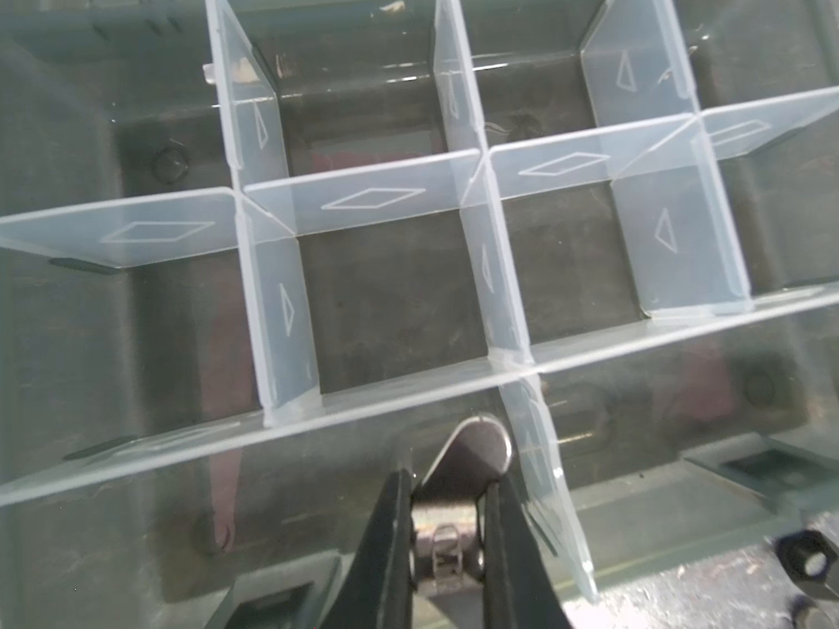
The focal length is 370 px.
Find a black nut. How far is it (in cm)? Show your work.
Pixel: (816, 565)
Edges: (796, 585), (835, 545)
Apparent size = sqrt((835 - 796)^2 + (585 - 545)^2) = 56 px
Real size ≈ 2.2 cm
Distance = focal length * real size / apparent size = 370 * 2.2 / 56 = 14.5 cm
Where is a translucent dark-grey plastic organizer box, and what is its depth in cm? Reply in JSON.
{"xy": [357, 206], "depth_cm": 13.4}
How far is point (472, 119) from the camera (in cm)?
11.6
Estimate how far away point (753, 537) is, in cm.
11.8
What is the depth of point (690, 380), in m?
0.17
